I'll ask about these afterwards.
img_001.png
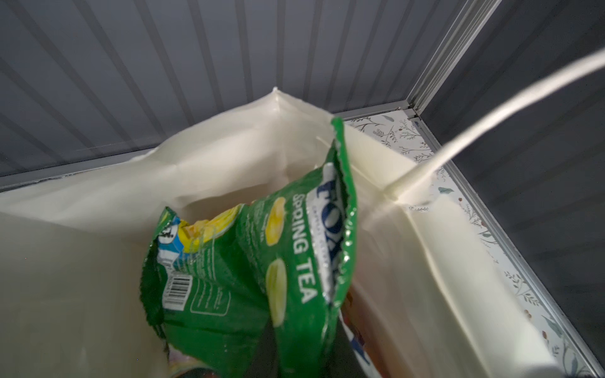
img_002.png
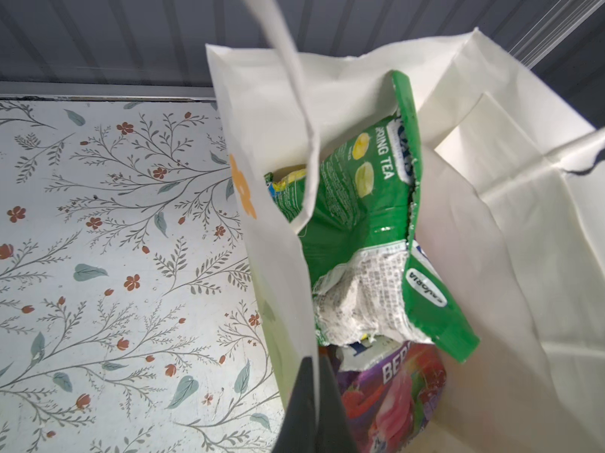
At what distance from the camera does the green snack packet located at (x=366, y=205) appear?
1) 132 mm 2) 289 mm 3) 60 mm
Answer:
1
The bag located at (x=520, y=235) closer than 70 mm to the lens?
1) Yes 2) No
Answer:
2
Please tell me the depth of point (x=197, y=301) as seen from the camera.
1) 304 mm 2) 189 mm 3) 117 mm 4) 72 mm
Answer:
1
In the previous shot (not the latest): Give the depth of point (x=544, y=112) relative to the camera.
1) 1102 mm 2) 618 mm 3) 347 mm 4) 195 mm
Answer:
3
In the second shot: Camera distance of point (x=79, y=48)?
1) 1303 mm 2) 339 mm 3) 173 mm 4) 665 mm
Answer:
2
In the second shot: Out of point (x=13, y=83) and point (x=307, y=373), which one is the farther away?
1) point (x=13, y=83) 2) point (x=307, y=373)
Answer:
1
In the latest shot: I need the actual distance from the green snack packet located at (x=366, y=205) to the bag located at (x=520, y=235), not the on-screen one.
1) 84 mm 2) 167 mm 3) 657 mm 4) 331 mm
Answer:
1
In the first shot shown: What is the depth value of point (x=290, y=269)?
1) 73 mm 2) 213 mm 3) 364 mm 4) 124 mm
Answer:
1
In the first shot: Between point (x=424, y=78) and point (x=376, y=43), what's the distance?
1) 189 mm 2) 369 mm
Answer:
1
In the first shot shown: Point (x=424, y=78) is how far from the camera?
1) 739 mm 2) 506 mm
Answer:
2
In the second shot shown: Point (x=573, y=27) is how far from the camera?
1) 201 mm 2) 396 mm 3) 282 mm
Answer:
2
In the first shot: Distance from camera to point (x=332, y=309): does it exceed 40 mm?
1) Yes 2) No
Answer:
1
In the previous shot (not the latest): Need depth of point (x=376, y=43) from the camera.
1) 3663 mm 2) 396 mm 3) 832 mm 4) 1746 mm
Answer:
2
